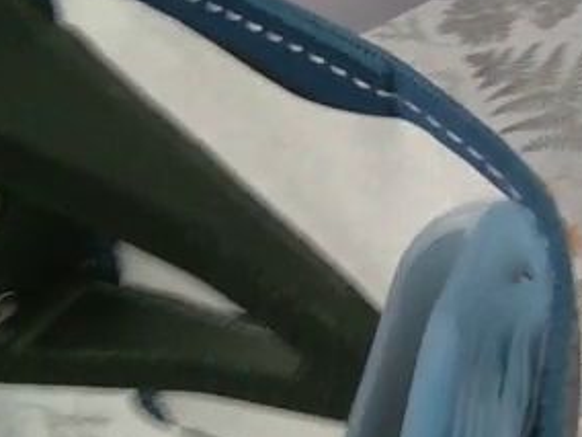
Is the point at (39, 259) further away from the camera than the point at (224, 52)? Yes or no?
yes
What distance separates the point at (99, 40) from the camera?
about 11.5 cm
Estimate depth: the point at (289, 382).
about 12.2 cm
